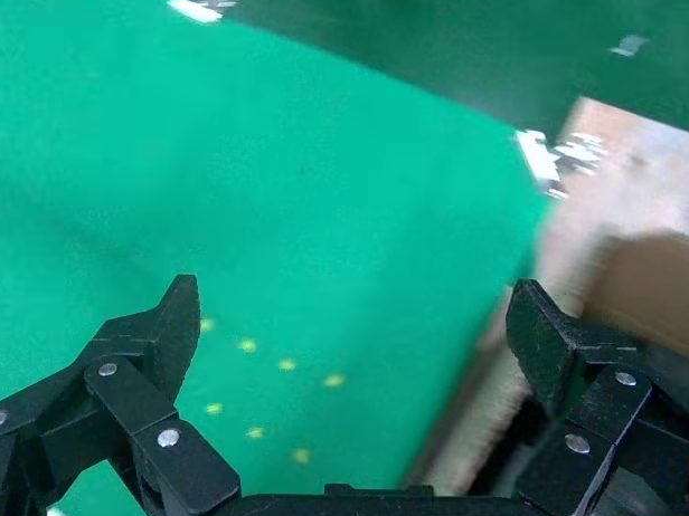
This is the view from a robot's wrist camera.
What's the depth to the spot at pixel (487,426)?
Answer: 457mm
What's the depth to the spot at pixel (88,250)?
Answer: 569mm
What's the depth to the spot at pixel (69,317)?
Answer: 555mm
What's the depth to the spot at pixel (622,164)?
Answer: 497mm
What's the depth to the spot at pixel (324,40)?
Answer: 592mm
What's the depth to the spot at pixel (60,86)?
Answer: 627mm
